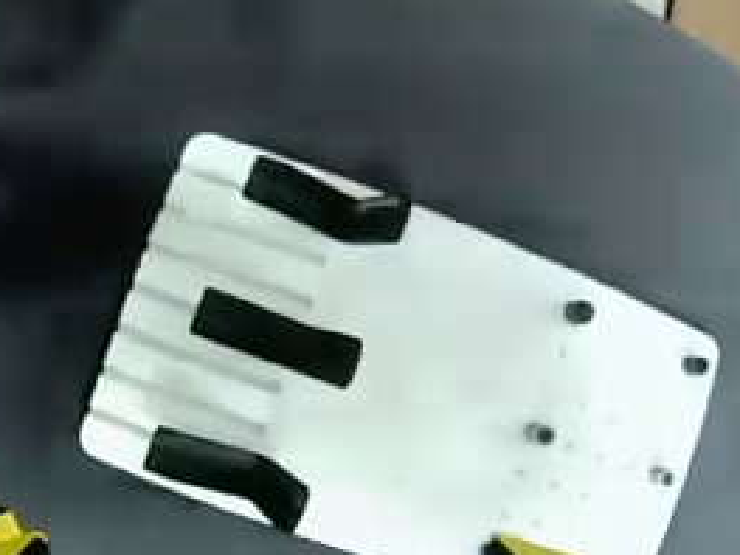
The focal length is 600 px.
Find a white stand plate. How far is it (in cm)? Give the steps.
Location: (505, 412)
Opposite edges: (346, 549), (465, 227)
Span in the image = sqrt((465 - 346)**2 + (549 - 227)**2) = 343 px
Physical span ~ 15.9 cm
Depth = focal length * physical span / span in the image = 600 * 15.9 / 343 = 27.8 cm
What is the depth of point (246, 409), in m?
0.263
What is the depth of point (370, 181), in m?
0.275
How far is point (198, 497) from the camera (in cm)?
26.3
